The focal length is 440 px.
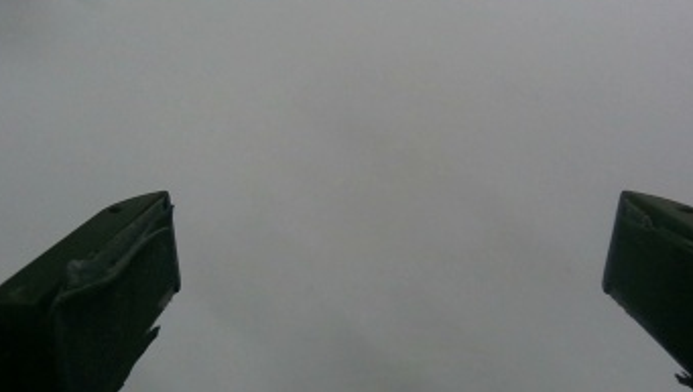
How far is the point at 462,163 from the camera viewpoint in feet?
0.70

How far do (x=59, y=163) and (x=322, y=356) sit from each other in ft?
0.52

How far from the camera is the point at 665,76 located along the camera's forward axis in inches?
10.05

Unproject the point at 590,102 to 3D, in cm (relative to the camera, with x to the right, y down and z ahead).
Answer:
(13.5, -5.2, 23.9)

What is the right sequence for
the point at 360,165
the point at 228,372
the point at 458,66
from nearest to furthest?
the point at 228,372, the point at 360,165, the point at 458,66

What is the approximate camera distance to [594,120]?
9.14 inches

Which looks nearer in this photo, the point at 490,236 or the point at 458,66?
the point at 490,236

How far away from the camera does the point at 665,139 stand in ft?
0.75

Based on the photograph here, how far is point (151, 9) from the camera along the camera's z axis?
28.1cm

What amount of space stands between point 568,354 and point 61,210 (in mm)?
222

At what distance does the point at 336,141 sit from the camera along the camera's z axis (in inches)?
8.84

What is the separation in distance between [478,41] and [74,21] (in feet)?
0.83

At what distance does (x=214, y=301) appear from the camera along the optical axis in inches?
6.95

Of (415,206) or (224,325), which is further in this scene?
(415,206)

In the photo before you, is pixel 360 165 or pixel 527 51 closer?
pixel 360 165

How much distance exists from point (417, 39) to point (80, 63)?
200mm

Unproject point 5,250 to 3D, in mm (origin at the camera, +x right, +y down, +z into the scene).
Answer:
(-146, 23, 189)

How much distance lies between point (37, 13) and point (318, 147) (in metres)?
0.21

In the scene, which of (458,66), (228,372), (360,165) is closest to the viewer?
(228,372)

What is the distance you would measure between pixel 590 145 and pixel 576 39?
89 mm

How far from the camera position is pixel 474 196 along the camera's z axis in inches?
8.05

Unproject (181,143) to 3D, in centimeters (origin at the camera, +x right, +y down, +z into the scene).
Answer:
(-8.3, -2.7, 22.2)

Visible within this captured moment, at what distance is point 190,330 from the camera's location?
6.75 inches
